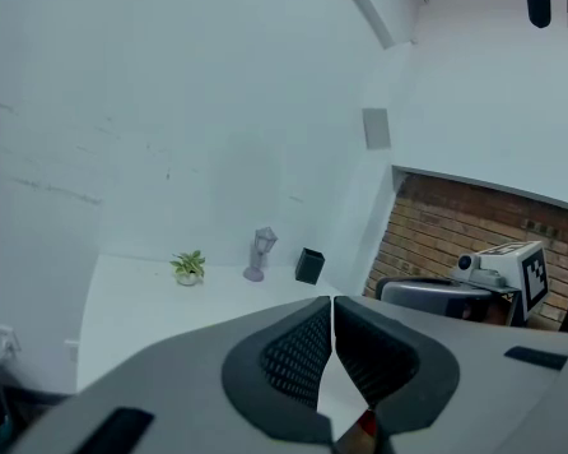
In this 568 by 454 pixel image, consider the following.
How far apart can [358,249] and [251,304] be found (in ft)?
2.01

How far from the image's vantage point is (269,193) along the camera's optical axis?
70.6 centimetres

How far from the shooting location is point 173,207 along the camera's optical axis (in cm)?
54.5

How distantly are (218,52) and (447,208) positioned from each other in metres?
1.16

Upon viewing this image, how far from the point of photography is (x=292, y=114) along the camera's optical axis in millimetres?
635

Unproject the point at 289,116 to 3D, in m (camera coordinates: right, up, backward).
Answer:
(0.008, 0.398, -0.635)

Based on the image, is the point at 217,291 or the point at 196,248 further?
the point at 196,248

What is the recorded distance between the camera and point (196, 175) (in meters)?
0.55

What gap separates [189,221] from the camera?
58.4 centimetres

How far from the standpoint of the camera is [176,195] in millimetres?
538

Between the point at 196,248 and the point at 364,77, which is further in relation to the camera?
the point at 364,77

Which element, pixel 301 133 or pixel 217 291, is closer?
pixel 217 291

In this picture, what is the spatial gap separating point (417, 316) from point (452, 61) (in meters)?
1.39

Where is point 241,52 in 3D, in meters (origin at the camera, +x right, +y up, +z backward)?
(-0.158, 0.516, -0.458)

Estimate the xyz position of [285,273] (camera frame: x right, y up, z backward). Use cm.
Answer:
(0.5, -19.4, -80.7)

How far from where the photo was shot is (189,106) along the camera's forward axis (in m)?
0.46

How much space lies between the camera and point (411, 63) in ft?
2.27

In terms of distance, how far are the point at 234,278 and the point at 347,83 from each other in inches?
36.96

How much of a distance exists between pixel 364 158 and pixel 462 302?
969 mm

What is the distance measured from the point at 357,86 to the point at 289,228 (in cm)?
76.8

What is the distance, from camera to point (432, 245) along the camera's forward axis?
0.80m
